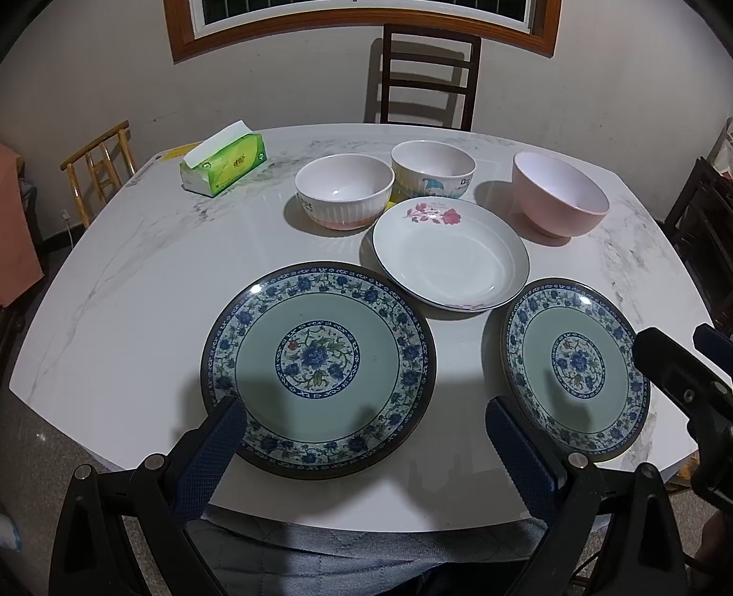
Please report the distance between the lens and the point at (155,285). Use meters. 0.31
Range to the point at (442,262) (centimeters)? 32
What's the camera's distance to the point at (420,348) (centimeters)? 24
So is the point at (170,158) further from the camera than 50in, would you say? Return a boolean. False
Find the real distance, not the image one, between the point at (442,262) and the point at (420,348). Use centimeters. 12
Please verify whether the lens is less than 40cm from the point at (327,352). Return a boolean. True
